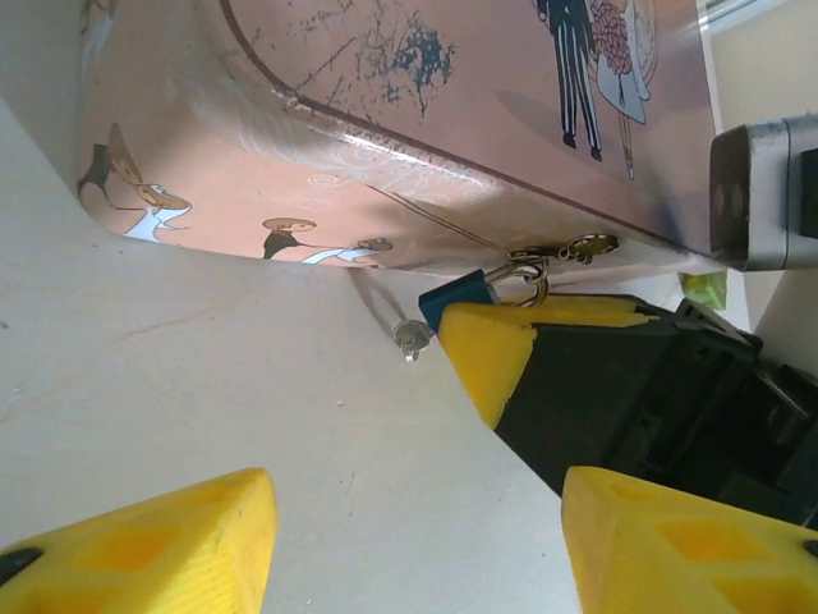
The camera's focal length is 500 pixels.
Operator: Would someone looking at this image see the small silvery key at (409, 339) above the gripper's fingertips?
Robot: Yes.
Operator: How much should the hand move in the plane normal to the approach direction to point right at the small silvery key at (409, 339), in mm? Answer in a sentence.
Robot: To center the small silvery key at (409, 339) on the tool axis, the gripper moves 2 millimeters to the left and 22 millimeters down.
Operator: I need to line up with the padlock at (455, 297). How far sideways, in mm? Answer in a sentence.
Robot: The left-right offset of the padlock at (455, 297) with respect to the end effector is 13 millimeters to the right.
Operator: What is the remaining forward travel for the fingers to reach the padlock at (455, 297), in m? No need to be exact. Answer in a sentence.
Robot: The approach-axis offset between the TCP and the padlock at (455, 297) is 0.09 meters.
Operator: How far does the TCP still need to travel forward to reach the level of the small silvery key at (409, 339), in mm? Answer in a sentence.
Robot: Along the gripper's pointing direction, the small silvery key at (409, 339) lies ahead of the fingertips by 97 millimeters.
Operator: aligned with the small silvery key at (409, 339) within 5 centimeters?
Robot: Yes.
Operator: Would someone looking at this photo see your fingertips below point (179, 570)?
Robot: No.
